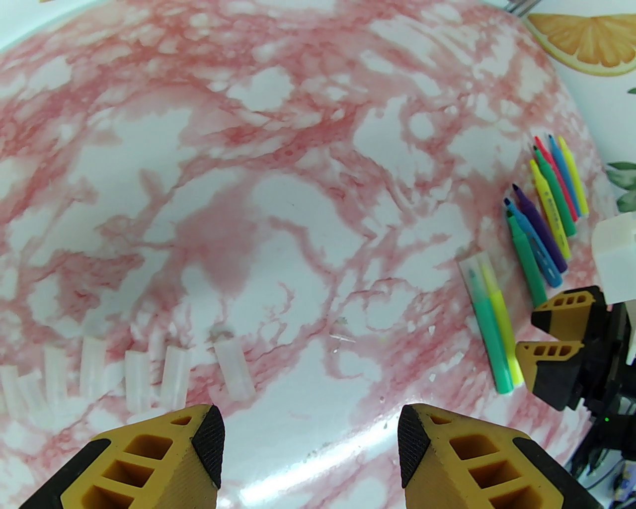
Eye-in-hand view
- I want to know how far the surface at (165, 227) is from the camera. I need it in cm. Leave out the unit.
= 19.1
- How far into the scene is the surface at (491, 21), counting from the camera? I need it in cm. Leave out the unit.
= 37.1
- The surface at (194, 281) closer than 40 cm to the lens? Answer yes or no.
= yes
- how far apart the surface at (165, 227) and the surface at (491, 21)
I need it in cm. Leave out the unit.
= 55.9
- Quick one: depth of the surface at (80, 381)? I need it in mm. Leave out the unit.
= 158
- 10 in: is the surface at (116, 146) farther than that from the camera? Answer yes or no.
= no
